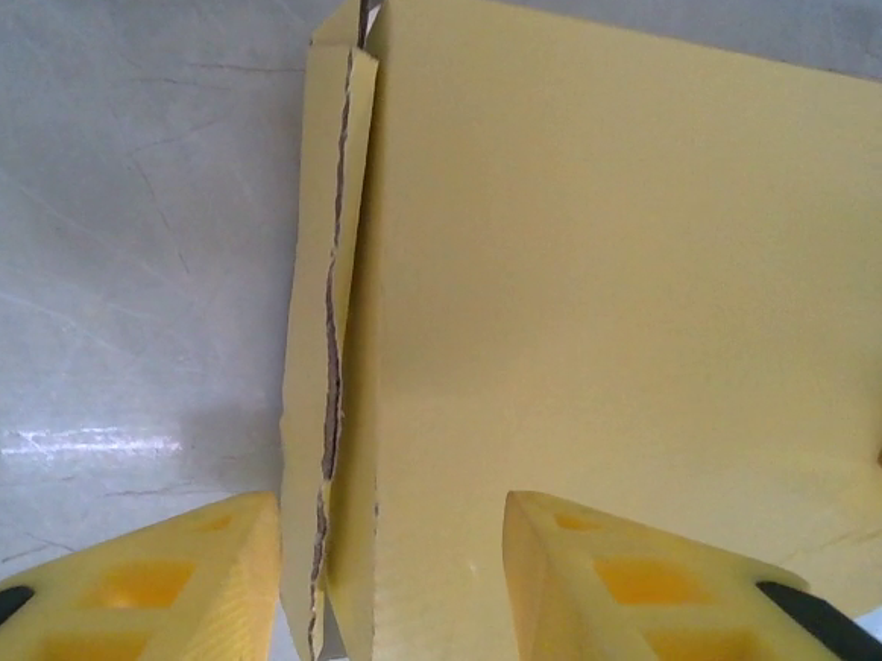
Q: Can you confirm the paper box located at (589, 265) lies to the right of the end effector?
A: yes
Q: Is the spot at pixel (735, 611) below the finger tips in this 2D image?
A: yes
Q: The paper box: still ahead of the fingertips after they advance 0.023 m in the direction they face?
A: yes
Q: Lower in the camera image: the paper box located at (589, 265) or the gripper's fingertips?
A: the gripper's fingertips
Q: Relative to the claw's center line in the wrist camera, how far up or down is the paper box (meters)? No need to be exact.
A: 0.02 up
